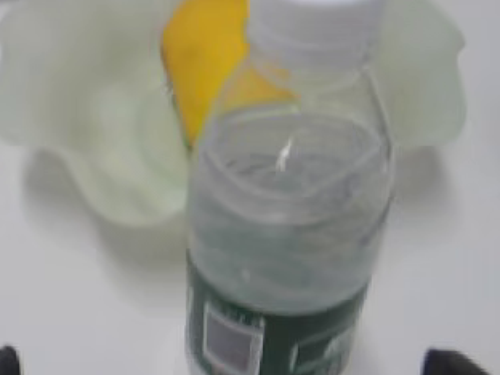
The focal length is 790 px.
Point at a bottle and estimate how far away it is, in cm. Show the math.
Location: (292, 162)
Opposite edges: (191, 174), (391, 192)
Size in the image = sqrt((391 - 191)^2 + (192 - 174)^2) = 201 px
Physical size ≈ 5.5 cm
Distance = focal length * physical size / size in the image = 790 * 5.5 / 201 = 21.6 cm
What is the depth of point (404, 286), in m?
0.323
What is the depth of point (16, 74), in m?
0.344
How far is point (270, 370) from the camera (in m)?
0.245
